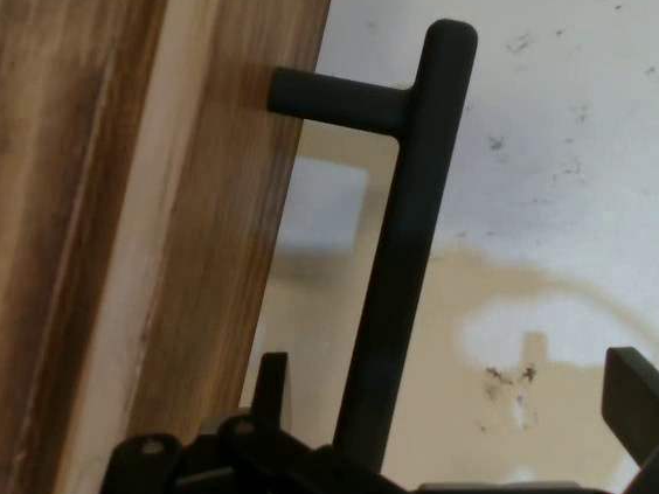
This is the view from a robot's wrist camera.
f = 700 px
From the lens, the point at (582, 97) is about 26.1cm away.
The distance separating the handle at (407, 237) and the point at (62, 266) is roughly 9.4cm.
The point at (275, 33) and the point at (532, 48) sit about 11.2cm from each other.
The camera sees the handle at (407, 237) at a depth of 19.8cm.
The range from the camera to the point at (62, 266) is 14.3cm.
The distance between the lens and the point at (571, 29) is 26.3cm.
From the camera's viewpoint, the closer of the point at (275, 33) and the point at (510, 317) is the point at (275, 33).
The direct distance between the point at (571, 29) and the point at (510, 317) works out to 10.8cm.
